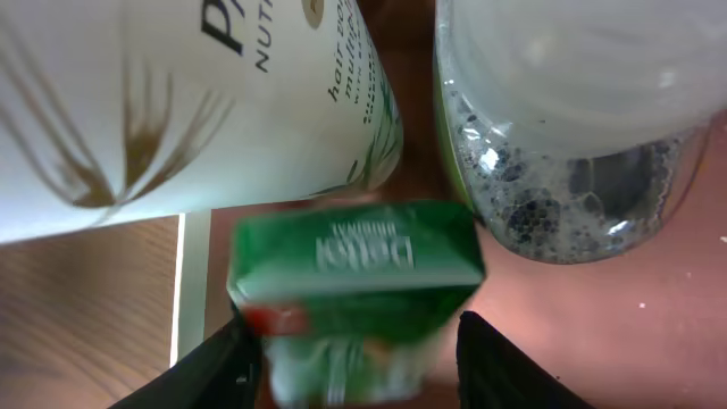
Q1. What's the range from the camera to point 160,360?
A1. 19.4 cm.

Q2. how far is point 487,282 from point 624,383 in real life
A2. 7.0 cm.

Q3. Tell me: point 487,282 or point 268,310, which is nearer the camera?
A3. Point 268,310.

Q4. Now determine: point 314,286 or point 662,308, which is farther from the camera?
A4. Point 662,308.

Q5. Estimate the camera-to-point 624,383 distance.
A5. 15.6 cm.

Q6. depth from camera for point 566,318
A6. 16.0 cm.

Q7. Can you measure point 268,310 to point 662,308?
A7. 16.7 cm.

